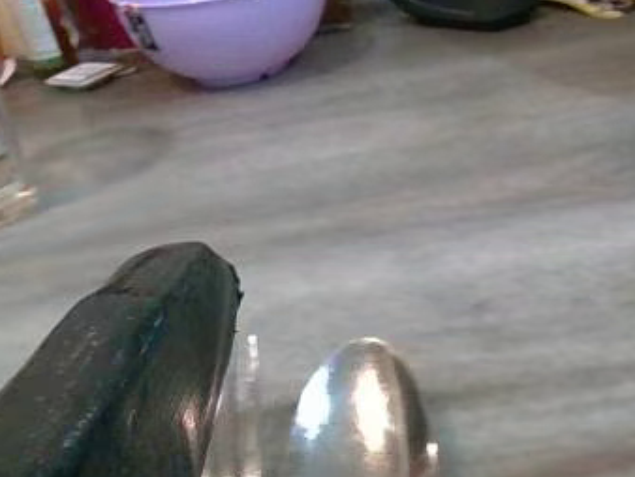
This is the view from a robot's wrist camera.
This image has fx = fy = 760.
The z-distance from the camera to the spot at (572,100) is 38.4 cm.
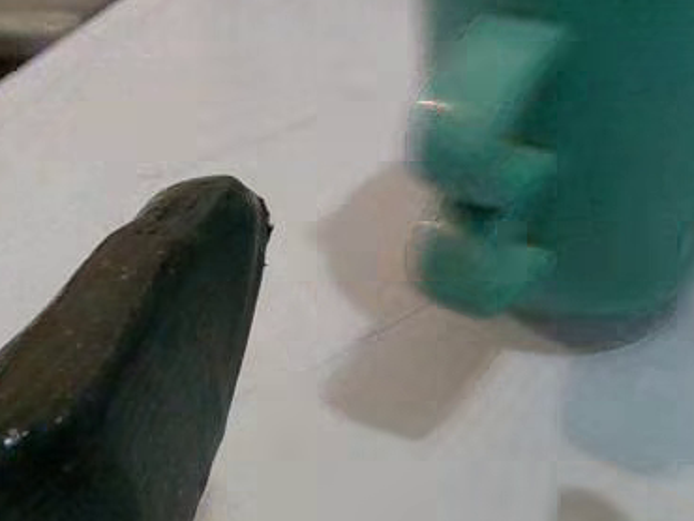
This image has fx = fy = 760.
The z-distance from the camera to the spot at (451,441) is 16.6 cm.
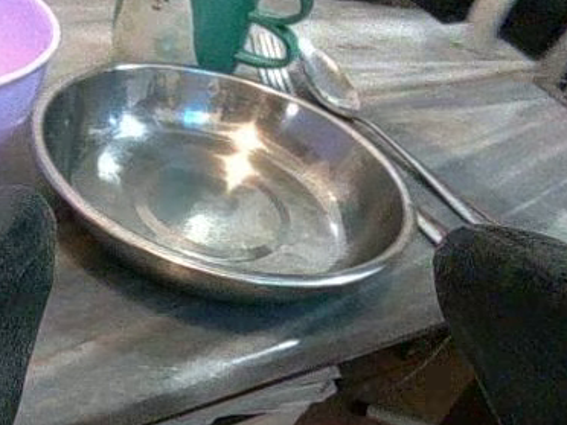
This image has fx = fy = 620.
The z-distance from the camera to the spot at (352,308) is 23.6 cm.
